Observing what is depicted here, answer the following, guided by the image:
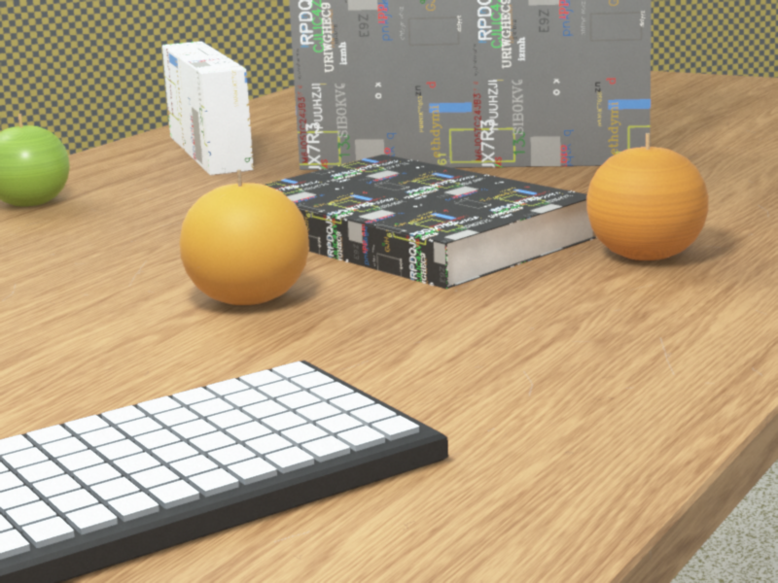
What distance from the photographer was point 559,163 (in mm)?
1263

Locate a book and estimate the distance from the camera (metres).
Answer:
[433, 219], 1.011 metres

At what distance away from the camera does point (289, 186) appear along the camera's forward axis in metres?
1.115

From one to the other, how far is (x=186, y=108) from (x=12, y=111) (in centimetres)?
308.6

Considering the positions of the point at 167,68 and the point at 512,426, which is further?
the point at 167,68

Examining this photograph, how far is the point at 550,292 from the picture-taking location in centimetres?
94.9

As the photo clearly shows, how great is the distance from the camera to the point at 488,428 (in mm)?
752

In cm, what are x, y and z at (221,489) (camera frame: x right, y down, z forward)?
(-7.2, 8.5, 66.2)

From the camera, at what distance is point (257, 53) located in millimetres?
4413

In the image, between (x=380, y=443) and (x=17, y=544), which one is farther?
(x=380, y=443)

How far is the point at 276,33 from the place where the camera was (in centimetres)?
441.0

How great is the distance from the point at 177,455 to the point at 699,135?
78.3cm

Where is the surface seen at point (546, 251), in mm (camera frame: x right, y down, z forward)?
(105, -27, 1028)

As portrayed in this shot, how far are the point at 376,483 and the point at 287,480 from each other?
4.7cm

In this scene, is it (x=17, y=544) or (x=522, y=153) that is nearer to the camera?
(x=17, y=544)

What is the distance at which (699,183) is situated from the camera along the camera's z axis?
3.215ft

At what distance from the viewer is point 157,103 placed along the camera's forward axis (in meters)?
4.382

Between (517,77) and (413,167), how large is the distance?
0.149 metres
